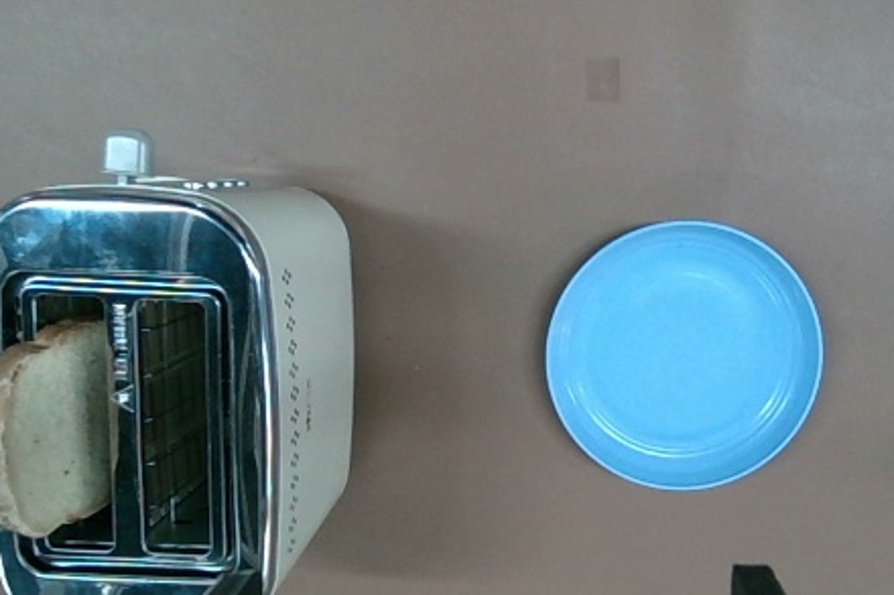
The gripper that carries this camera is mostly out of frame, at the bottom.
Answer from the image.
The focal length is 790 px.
gripper move toward the toaster @ [214, 281]: left by 0.161 m; up by 0.046 m; forward by 0.236 m
the blue plate @ [683, 340] L/R of the fingertips: right
depth reading for the slice @ [43, 437]: 0.387 m
the slice @ [43, 437] left or right of hand: left
